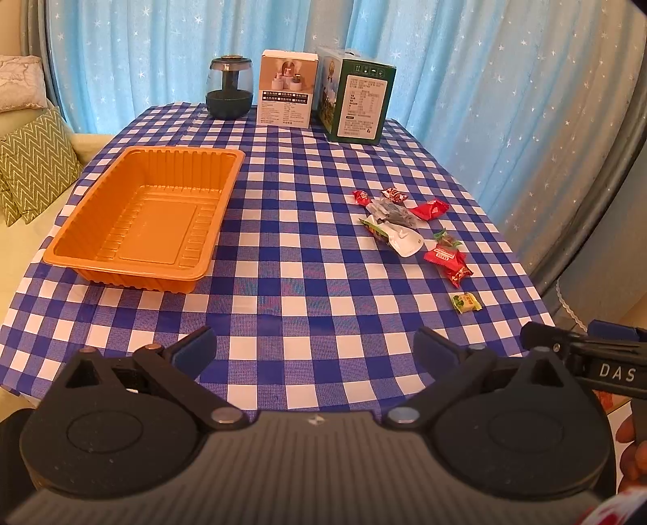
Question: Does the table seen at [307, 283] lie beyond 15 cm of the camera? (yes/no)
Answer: Yes.

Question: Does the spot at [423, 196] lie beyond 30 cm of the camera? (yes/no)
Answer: Yes.

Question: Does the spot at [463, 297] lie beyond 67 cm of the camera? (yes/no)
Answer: No.

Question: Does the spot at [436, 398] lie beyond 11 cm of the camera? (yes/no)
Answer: No.

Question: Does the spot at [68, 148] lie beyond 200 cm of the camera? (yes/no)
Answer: No.

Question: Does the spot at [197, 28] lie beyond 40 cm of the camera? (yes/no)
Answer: Yes.

